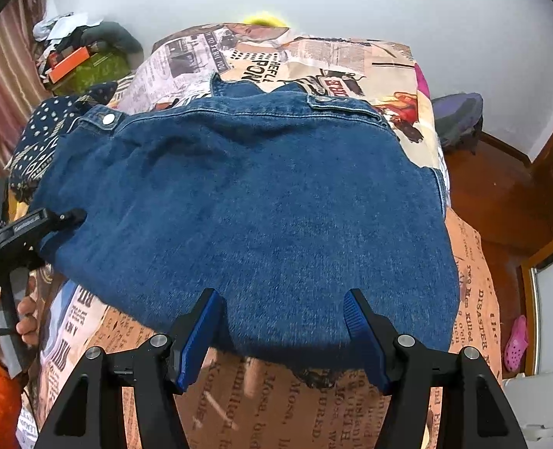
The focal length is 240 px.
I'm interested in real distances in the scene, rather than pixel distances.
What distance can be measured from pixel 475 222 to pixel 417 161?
0.844m

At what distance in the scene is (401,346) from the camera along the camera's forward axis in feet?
0.209

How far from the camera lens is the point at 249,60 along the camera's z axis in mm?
477

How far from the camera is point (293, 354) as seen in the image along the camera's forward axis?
0.357 feet

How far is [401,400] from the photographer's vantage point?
0.142 feet

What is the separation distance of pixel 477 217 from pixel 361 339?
1.200 m

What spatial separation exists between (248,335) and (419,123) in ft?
1.751

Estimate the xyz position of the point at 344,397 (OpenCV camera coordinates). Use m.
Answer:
(0.041, 0.103, 0.111)

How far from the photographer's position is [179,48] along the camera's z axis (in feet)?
1.514

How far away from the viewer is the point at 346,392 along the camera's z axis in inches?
4.45

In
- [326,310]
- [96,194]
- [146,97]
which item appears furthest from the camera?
[146,97]

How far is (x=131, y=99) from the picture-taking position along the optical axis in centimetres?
43.7

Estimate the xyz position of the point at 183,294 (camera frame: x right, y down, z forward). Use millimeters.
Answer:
(-53, 40, 125)

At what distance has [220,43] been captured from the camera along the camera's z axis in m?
0.485

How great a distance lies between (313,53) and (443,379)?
2.055 ft

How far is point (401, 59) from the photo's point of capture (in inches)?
17.91

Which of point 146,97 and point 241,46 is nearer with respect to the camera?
point 146,97

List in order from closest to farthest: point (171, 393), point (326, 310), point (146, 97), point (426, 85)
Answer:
point (171, 393)
point (326, 310)
point (146, 97)
point (426, 85)

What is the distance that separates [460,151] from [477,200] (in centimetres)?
36.7

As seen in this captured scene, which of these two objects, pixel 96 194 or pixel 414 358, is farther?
pixel 96 194

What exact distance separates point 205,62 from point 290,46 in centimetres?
21.6

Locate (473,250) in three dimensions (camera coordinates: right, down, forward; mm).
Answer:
(220, 26, 199)

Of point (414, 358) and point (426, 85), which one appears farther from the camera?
point (426, 85)
